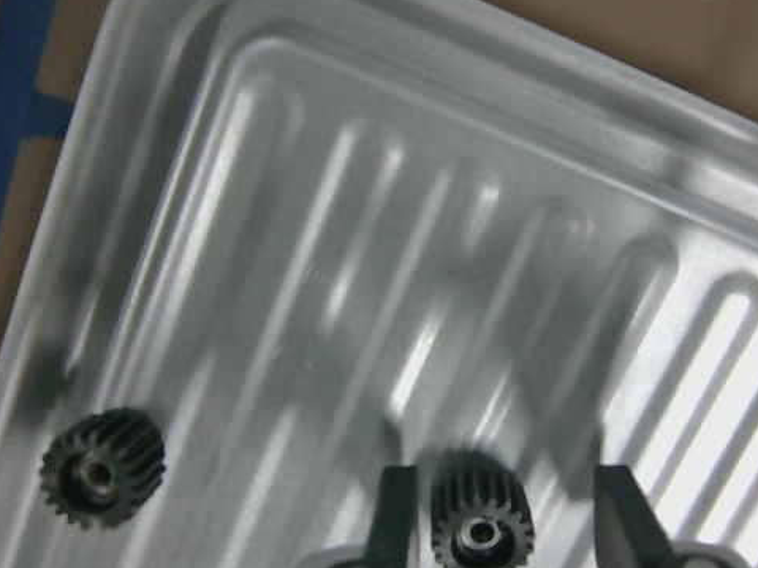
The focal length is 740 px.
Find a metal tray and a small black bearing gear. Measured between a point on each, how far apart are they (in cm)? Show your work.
Metal tray: pixel (369, 225), depth ≈ 14.8 cm
Small black bearing gear: pixel (102, 470), depth ≈ 14.8 cm
Offset across the image ≈ 7.3 cm
Depth offset = 14.8 - 14.8 = 0.0 cm
Straight-line distance = √(offset across the image² + depth offset²) = √(7.3² + 0.0²) = 7.3 cm
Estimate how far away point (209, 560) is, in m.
0.16
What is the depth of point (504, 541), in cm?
15.4
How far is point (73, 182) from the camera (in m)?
0.14
